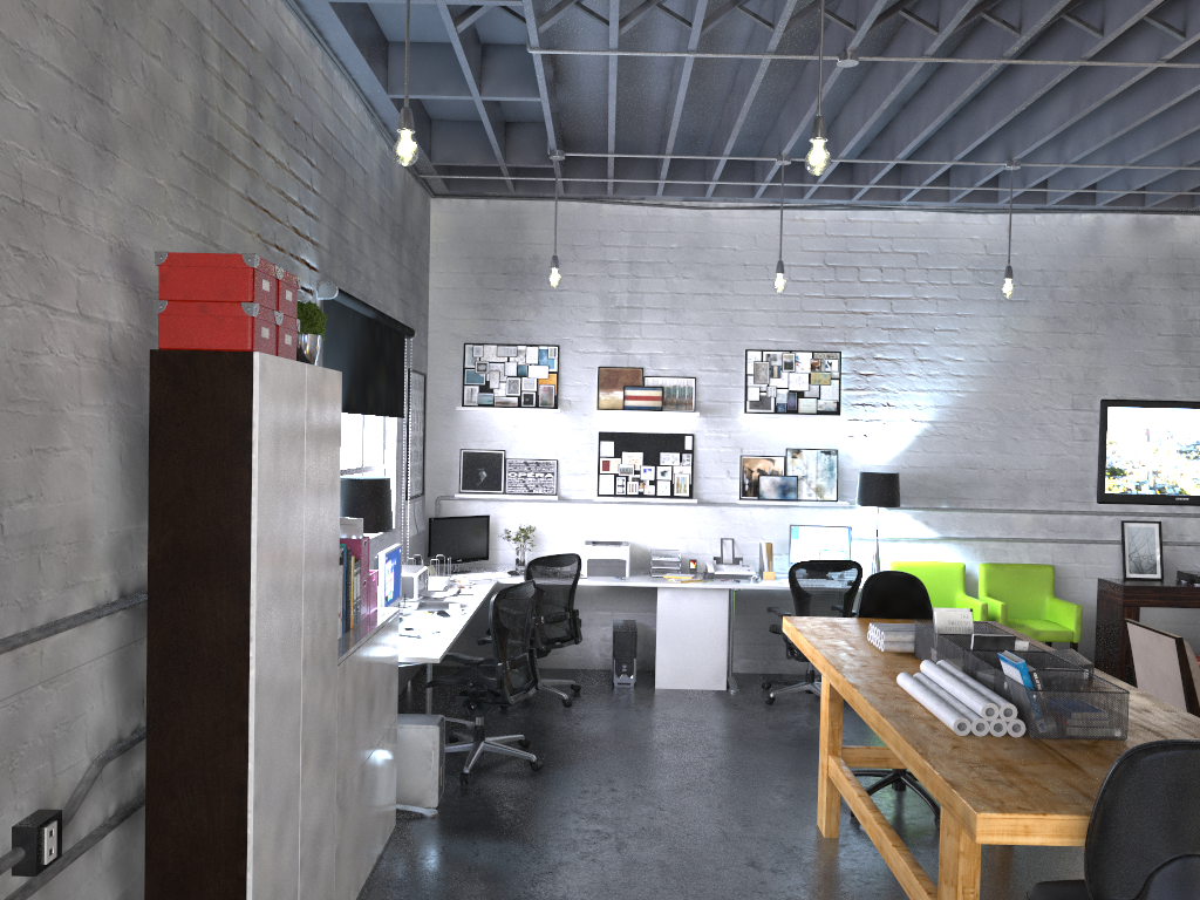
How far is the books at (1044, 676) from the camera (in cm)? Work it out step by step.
Opposite edges: (976, 679), (1069, 680)
Real size ≈ 33.1 cm
Size in pixels = √((1069 − 976)² + (680 − 679)²) = 93 px
Focal length ≈ 1040 px
Depth = focal length × real size / size in pixels = 1040 × 33.1 / 93 = 370.2 cm
